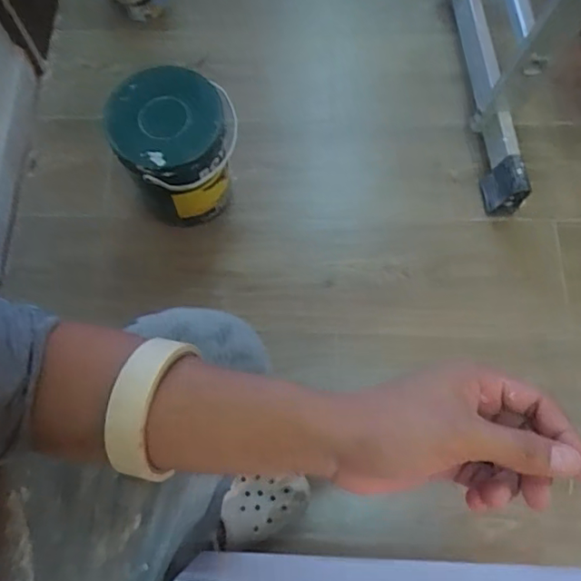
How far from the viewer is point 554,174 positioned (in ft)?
3.334

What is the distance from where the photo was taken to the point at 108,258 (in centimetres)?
91.9

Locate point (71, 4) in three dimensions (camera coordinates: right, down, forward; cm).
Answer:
(-45.5, -59.4, 113.2)

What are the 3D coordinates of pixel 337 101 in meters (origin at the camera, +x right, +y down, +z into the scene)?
(0.091, -0.370, 1.068)

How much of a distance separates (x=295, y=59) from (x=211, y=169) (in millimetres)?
415

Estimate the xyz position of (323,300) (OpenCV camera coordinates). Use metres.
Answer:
(0.056, 0.018, 0.929)

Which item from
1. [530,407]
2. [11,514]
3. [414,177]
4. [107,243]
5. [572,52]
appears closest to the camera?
[530,407]

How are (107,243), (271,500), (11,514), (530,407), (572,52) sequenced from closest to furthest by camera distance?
1. (530,407)
2. (11,514)
3. (271,500)
4. (107,243)
5. (572,52)

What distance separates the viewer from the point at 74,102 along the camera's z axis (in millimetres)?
1004

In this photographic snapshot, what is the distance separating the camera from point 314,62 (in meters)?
1.113

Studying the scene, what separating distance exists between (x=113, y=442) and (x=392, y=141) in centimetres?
85.9

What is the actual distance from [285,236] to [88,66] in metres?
0.487

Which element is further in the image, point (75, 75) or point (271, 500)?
point (75, 75)

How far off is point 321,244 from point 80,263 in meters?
0.411

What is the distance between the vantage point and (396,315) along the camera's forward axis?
0.921 meters

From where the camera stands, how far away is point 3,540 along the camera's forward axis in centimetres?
39.6

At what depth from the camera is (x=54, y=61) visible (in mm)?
1021

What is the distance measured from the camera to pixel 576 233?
3.197 feet

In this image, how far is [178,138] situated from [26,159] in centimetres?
36.0

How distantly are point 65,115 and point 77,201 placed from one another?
6.37 inches

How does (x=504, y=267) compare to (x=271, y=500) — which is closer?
(x=271, y=500)

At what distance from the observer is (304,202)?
3.292ft
